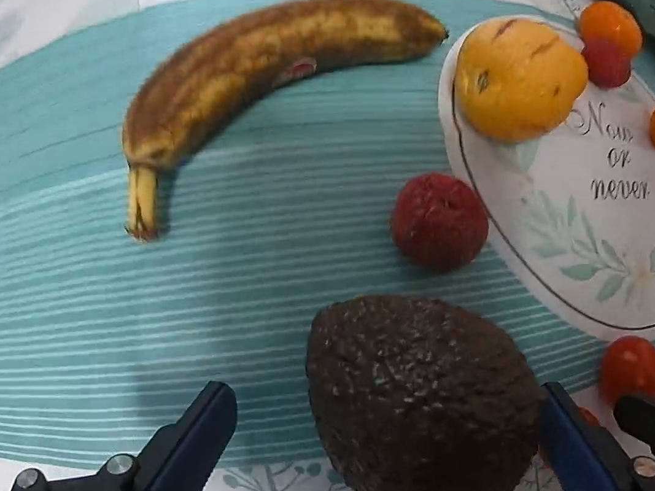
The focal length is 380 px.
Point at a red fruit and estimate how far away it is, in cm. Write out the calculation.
Location: (437, 222)
Endpoints: (395, 201), (483, 245)
Apparent size = √((483 - 395)² + (245 - 201)²) = 98 px
Actual size ≈ 3.3 cm
Depth = focal length × actual size / apparent size = 380 × 3.3 / 98 = 12.8 cm
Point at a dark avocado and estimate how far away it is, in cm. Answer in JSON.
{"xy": [418, 412], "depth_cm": 8.1}
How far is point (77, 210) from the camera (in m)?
0.118
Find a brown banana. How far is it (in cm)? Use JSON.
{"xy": [259, 69], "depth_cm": 11.8}
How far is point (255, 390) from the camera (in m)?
0.122
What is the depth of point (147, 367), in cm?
11.6
